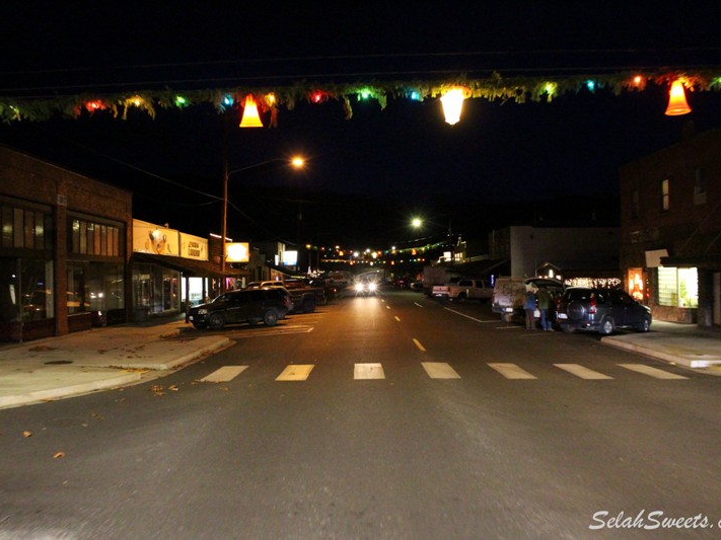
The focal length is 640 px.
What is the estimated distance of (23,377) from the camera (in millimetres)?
13016

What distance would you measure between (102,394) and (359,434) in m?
5.84

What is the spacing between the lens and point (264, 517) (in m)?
5.35

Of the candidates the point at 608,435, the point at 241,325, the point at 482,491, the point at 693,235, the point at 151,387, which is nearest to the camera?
the point at 482,491

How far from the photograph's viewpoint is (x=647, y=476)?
643 cm

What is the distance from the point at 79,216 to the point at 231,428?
61.2 feet

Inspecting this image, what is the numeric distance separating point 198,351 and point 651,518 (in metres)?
14.6

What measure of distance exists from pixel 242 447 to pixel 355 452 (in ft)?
4.47

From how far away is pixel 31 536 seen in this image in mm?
5048

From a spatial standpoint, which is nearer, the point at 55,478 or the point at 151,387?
the point at 55,478

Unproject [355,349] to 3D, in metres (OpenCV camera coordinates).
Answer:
(-0.15, 2.28, 18.51)

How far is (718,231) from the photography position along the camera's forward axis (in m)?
23.8

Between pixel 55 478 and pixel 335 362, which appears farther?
pixel 335 362

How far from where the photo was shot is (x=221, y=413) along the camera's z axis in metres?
9.63

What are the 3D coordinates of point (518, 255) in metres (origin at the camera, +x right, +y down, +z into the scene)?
(14.08, -1.26, 57.46)

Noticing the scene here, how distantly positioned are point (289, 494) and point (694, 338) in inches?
689

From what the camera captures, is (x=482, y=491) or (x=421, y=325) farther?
(x=421, y=325)

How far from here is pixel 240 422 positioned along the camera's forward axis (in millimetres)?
8968

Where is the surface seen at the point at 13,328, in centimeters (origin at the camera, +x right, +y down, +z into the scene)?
(-1066, 181, 1969)

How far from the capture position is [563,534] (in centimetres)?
498

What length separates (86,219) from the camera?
82.4ft

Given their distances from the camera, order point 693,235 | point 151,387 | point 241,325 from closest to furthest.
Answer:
point 151,387, point 693,235, point 241,325

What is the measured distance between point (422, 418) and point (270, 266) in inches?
2321
